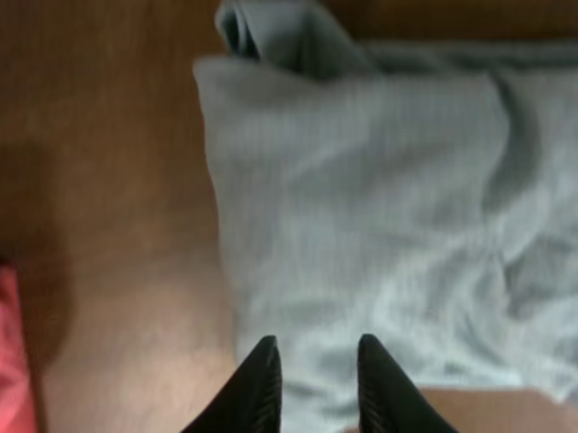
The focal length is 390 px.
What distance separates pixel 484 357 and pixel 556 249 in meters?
0.054

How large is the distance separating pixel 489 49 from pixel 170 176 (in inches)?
6.11

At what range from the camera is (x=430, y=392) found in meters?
0.212

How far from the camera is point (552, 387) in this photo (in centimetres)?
15.3

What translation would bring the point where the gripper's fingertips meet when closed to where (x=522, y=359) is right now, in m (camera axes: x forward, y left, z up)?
(0.056, -0.088, -0.025)

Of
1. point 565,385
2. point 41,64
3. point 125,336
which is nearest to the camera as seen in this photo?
point 565,385

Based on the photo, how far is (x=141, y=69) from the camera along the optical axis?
18.5 cm

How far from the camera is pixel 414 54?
15.9cm

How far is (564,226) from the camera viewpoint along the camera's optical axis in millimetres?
134

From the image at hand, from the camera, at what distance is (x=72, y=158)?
203 millimetres

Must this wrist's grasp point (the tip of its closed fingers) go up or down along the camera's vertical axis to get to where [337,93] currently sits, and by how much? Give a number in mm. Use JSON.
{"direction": "up", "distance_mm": 74}

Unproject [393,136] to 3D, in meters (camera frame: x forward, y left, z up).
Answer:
(0.128, -0.035, 0.027)

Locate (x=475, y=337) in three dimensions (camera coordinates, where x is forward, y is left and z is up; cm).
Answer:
(15.2, -7.6, -4.9)

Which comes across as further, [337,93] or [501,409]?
[501,409]

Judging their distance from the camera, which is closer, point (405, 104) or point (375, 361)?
point (375, 361)

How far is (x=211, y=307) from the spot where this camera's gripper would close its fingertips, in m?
0.133

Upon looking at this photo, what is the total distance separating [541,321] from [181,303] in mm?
174

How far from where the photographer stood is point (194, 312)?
0.220 m

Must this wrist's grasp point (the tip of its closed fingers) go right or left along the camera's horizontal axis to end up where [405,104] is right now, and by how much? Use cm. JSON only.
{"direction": "right", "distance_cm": 3.1}

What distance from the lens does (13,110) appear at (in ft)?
0.657

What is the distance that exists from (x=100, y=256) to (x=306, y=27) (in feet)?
0.517

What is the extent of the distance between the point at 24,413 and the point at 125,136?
0.591ft

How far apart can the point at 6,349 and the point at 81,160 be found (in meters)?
0.099

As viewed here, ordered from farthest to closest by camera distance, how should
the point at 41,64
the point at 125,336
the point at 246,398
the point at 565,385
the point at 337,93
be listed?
1. the point at 125,336
2. the point at 41,64
3. the point at 565,385
4. the point at 337,93
5. the point at 246,398

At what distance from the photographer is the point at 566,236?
0.135m

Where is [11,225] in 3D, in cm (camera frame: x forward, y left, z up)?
(22.0, 14.7, -0.5)

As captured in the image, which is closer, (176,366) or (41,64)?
(41,64)
